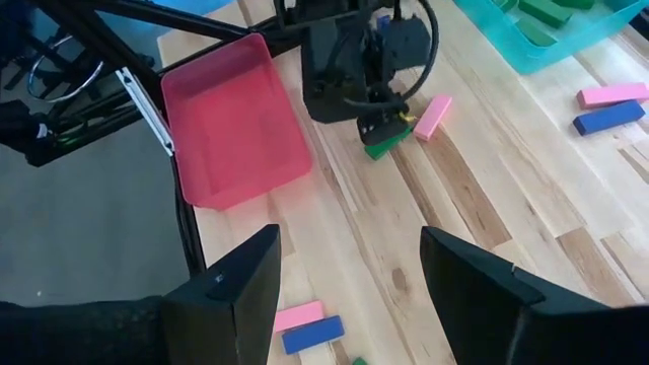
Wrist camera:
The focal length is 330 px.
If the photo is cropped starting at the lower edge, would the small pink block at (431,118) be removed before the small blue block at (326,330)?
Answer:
no
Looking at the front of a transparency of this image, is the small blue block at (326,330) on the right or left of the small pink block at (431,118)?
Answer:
left
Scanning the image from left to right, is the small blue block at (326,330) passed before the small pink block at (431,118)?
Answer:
yes
